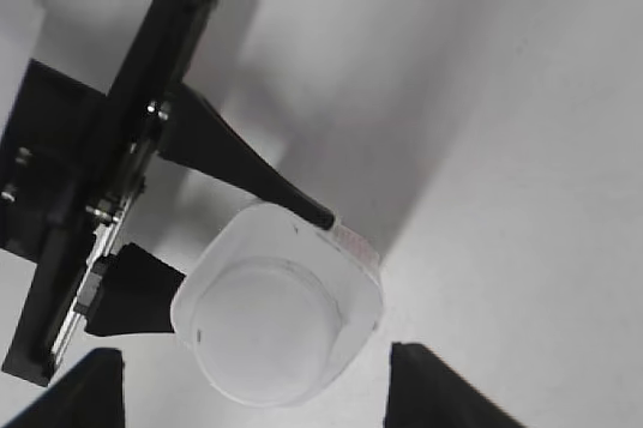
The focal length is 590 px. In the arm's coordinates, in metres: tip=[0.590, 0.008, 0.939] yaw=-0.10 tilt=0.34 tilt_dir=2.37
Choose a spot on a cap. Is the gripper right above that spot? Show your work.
Cap: at (262, 335)
Going straight down, the gripper lands at: (287, 338)
Offset right in the image ≈ -0.007 m
Offset up in the image ≈ 0.000 m
Image right, in the arm's axes = (cos(yaw), sin(yaw)) = (cos(-0.10), sin(-0.10)) = (0.995, -0.100)
Image up, in the arm's axes = (-sin(yaw), cos(yaw)) = (0.100, 0.995)
Move = offset right × image right + offset up × image up = -0.007 × (0.995, -0.100) + 0.000 × (0.100, 0.995) = (-0.007, 0.001) m
Target = tip + move = (0.590, 0.008) + (-0.007, 0.001) = (0.583, 0.009) m
Distance to move = √((-0.007)² + 0.001²) = 0.007 m
Lined up (within 0.02 m)? 0.007 < 0.02, so yes
